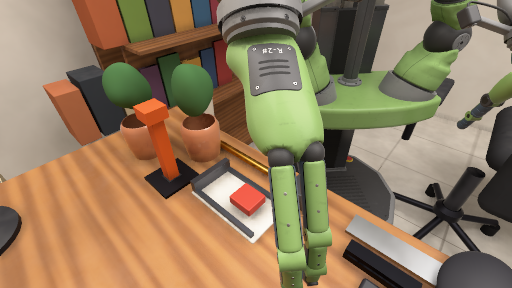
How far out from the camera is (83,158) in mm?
699

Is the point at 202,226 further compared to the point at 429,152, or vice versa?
the point at 429,152

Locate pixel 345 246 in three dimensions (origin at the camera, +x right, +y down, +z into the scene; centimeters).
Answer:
(17.3, 19.8, 47.5)

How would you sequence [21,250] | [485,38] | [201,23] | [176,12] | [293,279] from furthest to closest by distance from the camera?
[485,38] > [201,23] > [176,12] > [21,250] > [293,279]

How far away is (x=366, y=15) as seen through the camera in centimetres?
77.4

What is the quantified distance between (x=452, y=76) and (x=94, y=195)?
100.98 inches

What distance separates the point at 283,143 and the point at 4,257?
2.071 ft

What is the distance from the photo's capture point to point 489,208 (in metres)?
0.818

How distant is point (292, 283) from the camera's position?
0.528 ft

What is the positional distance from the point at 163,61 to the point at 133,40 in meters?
0.185

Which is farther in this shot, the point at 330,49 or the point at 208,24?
the point at 208,24

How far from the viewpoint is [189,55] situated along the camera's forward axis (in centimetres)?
147.6

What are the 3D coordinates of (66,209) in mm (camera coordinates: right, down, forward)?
(-430, 149, 558)

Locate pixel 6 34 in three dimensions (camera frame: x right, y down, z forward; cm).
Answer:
(-128.8, -56.5, 126.7)

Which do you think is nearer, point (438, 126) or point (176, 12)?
point (176, 12)

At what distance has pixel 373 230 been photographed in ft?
1.613

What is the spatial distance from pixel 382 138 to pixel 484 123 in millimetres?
874

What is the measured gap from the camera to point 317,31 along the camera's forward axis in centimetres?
91.1

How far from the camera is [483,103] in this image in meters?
0.386

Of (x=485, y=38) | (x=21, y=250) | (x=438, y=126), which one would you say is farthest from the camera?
(x=438, y=126)

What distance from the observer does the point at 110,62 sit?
155.2cm

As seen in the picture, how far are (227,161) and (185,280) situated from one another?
27.6 centimetres

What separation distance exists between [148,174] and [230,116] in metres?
1.367
